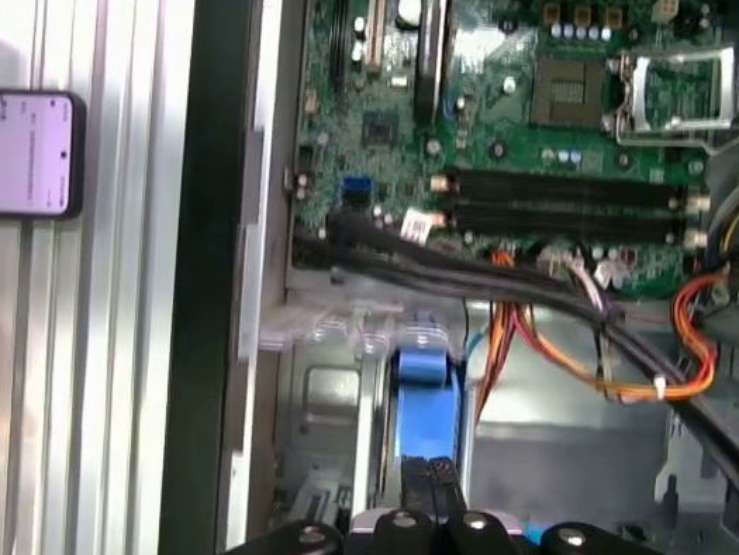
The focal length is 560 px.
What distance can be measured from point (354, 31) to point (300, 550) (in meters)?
0.294

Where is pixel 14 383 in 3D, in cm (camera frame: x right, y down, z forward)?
(-22.9, 6.9, 37.0)

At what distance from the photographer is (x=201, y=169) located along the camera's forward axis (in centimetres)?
17.9

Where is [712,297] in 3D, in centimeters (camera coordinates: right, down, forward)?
(19.8, 1.2, 31.1)

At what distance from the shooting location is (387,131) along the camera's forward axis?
0.329m

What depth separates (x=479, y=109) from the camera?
1.068ft

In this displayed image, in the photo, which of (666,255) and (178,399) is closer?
(178,399)

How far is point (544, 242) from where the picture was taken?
1.021 ft

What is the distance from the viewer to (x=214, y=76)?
0.584 ft

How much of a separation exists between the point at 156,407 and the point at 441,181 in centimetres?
23.0

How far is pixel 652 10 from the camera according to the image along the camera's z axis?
12.37 inches

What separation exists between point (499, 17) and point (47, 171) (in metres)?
0.291

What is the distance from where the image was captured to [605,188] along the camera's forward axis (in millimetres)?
320

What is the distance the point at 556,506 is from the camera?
34.9 centimetres

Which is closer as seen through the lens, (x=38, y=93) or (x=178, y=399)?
(x=178, y=399)

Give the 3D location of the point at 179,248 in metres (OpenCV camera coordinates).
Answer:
(-0.061, -0.009, 0.181)

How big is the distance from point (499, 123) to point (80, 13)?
27.4 cm

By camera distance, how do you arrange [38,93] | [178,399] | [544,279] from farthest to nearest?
[38,93], [544,279], [178,399]

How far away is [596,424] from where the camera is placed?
1.136 ft

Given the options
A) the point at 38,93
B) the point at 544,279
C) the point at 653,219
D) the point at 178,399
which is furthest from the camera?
the point at 38,93

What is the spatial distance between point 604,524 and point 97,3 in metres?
0.461

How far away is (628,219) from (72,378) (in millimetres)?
360

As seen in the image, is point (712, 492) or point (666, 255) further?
point (666, 255)
